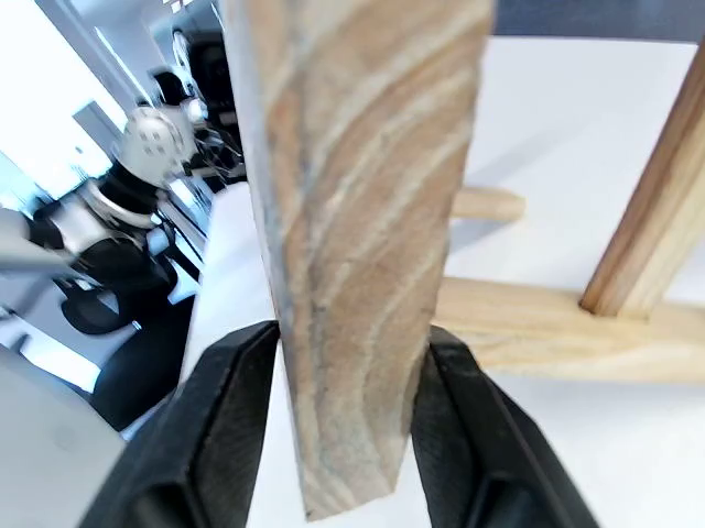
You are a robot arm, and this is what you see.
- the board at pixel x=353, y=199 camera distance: 6.1 centimeters
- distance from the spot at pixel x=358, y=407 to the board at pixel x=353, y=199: 4.9 centimeters
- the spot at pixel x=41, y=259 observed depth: 31.8 centimeters
